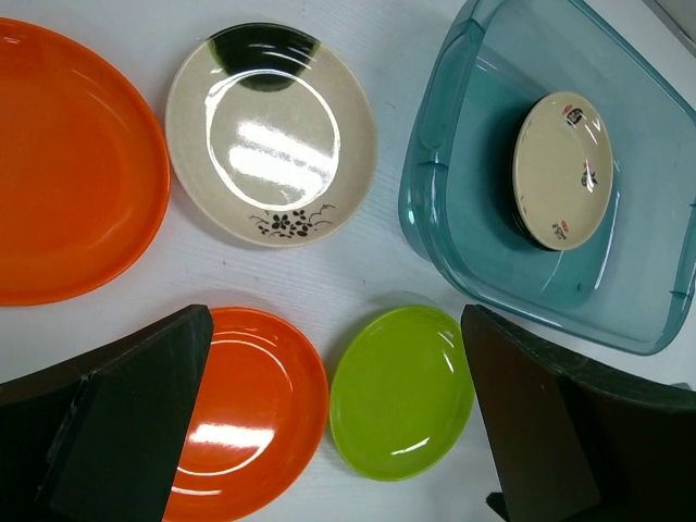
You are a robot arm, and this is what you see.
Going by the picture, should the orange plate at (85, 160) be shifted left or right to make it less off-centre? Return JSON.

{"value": "right"}

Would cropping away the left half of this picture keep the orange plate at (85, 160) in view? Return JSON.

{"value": "no"}

